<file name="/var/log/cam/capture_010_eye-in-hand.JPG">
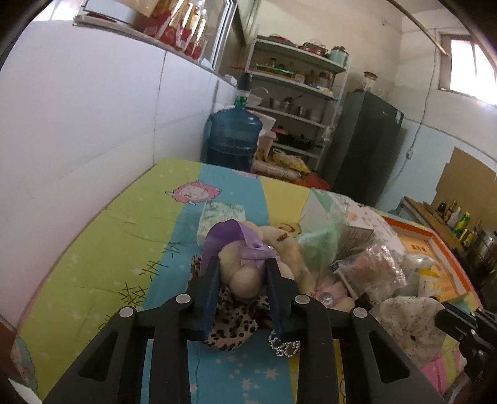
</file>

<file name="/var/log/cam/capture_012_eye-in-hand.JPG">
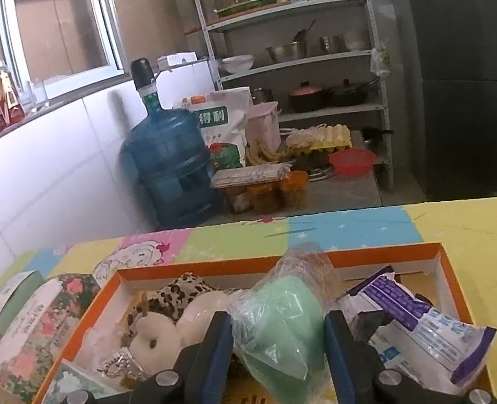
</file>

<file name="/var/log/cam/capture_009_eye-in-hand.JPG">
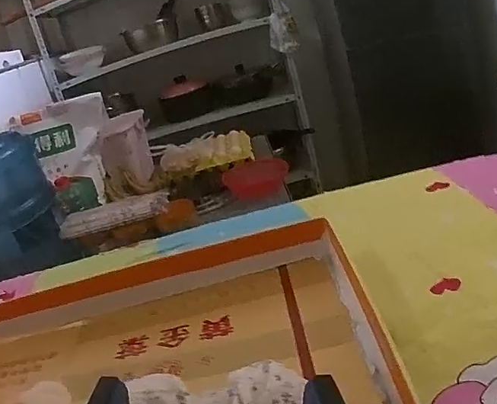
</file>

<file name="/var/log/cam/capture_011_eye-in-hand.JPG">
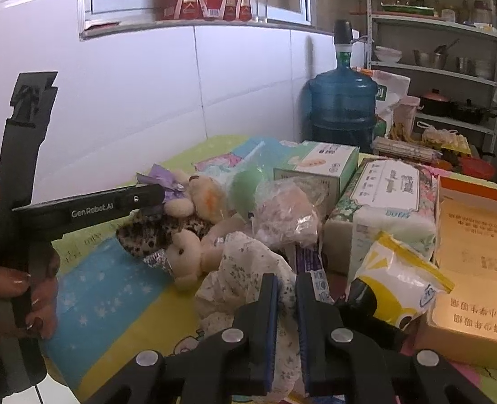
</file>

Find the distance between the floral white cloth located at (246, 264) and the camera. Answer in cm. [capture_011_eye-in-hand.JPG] 14.3 cm.
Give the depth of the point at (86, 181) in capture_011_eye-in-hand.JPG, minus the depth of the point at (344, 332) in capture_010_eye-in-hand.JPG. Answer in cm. 33.8 cm.
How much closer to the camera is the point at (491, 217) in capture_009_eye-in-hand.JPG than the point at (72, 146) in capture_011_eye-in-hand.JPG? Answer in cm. 5.9 cm.
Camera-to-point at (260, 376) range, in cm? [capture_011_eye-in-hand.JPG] 6.6 cm.
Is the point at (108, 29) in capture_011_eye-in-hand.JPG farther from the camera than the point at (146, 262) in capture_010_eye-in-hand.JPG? Yes.
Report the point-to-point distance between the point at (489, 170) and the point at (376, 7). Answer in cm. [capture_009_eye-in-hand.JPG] 146.8 cm.
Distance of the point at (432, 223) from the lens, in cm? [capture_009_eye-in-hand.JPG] 32.1 cm.
